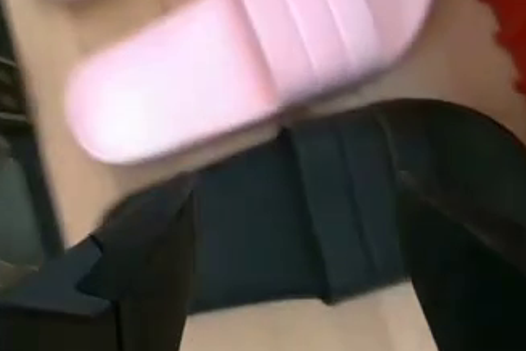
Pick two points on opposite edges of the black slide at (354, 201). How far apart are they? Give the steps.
Real span: about 9.4 cm
Edge pixels: (327, 117), (382, 286)
Apparent span = sqrt((382 - 327)^2 + (286 - 117)^2) = 178 px
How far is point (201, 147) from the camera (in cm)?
33.1
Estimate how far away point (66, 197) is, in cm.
34.3
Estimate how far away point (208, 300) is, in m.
0.315
